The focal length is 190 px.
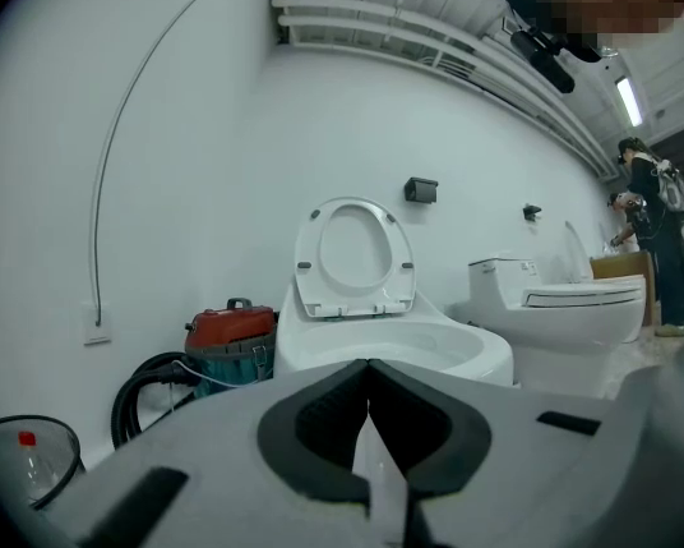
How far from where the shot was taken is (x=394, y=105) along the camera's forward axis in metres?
1.075

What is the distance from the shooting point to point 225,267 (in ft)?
2.855

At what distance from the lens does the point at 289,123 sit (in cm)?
97.3

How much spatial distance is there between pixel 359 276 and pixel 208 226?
2.673ft

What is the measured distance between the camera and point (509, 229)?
110.3cm

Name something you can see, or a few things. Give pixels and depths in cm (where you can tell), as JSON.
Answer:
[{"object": "red vacuum cleaner", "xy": [231, 327], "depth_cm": 51.3}, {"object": "white toilet", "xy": [396, 344], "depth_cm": 48.2}, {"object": "standing person", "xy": [656, 242]}]

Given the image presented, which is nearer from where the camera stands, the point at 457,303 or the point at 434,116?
the point at 457,303

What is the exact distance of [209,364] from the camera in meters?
0.460

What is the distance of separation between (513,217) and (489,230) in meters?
0.349

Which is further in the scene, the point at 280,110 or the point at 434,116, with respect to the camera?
the point at 434,116

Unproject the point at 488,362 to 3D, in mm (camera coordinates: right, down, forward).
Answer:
(151, 96, 160)

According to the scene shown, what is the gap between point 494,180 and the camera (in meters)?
1.120

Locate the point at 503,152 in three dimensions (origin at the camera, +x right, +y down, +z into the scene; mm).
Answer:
(1402, -1078, 1171)

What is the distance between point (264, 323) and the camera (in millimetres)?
595

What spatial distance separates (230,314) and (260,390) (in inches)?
22.24

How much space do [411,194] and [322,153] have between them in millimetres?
554

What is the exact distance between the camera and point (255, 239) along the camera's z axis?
90.2 centimetres

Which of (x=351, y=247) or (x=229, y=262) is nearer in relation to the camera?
(x=351, y=247)
